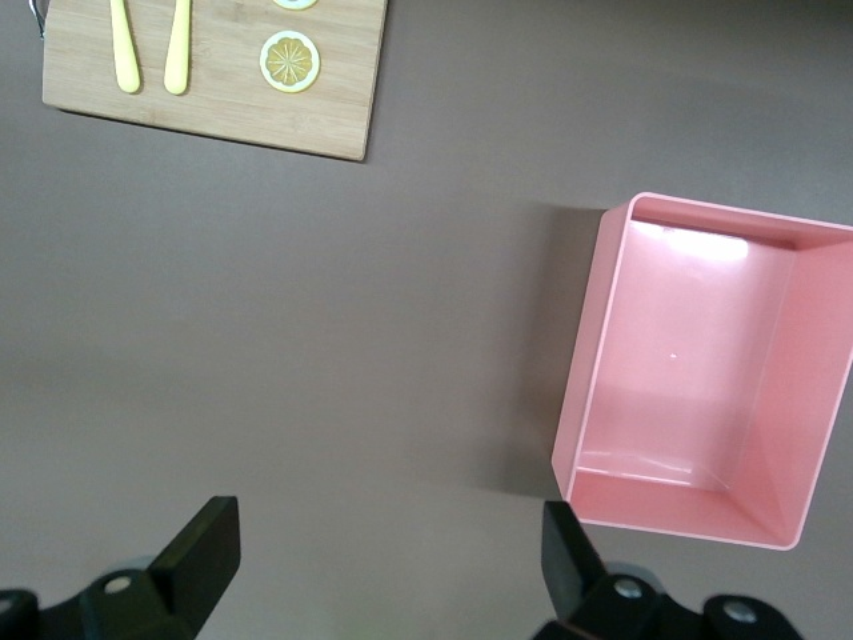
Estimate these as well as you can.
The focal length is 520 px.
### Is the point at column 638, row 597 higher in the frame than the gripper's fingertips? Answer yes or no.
No.

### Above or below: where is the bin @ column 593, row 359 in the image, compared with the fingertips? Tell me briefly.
The bin @ column 593, row 359 appears above the fingertips in the image.

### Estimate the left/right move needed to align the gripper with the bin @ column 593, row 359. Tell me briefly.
17.2 cm right or so.

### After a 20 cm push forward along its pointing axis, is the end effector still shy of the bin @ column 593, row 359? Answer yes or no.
yes

